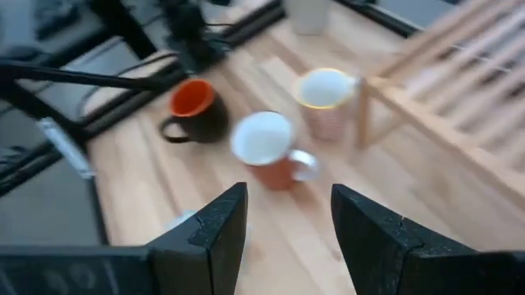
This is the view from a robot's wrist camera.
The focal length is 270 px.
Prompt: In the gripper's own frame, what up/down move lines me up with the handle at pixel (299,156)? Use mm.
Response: 86 millimeters down

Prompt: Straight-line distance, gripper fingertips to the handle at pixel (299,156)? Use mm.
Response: Approximately 269 millimeters

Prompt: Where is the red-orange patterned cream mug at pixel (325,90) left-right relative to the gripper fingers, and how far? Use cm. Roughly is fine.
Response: 9 centimeters to the right

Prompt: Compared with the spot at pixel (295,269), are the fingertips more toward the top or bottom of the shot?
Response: Top

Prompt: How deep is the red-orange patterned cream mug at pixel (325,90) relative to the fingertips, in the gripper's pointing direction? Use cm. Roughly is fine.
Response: Approximately 34 centimeters

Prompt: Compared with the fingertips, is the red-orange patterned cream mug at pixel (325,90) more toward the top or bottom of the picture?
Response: Top

